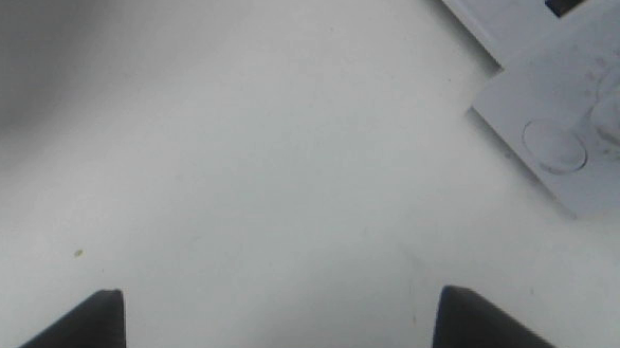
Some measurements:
Prompt: Measured only along the gripper's pointing direction, how far away from the fingertips is the round button seen at (554, 146)? Give it in inches. Reply in plain English.
Response: I'd say 6.7 inches.

Prompt: Looking at the image, is the round button seen at (554, 146) situated on the gripper's left or right? Reply in plain English.
Response: Right, judging by the image.

